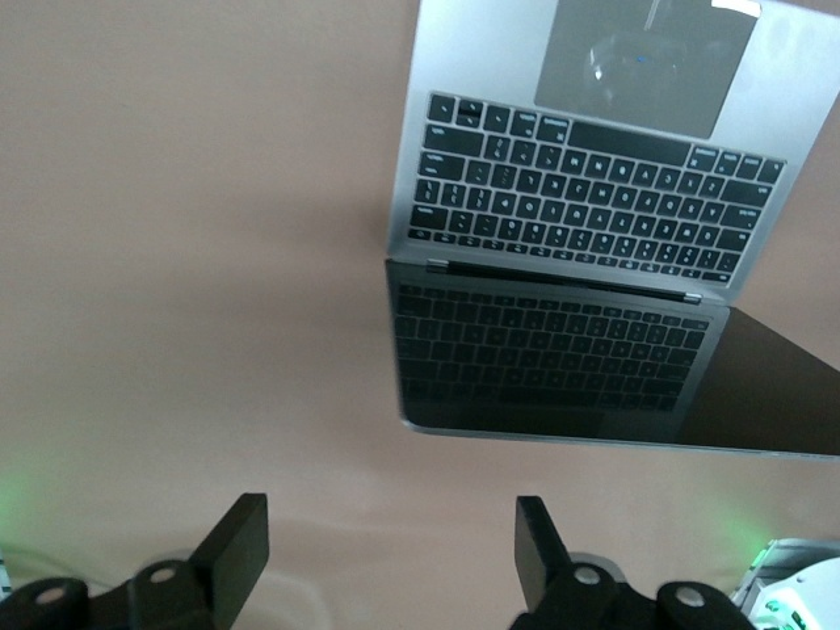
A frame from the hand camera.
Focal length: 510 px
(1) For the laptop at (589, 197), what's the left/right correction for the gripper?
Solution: 133 millimeters right.
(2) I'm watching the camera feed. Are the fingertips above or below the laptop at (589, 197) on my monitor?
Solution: Below.
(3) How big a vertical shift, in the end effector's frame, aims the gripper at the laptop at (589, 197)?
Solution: 134 millimeters up.
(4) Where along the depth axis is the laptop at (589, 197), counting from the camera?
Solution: 375 millimeters.
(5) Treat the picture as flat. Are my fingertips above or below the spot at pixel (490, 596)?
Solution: Above.
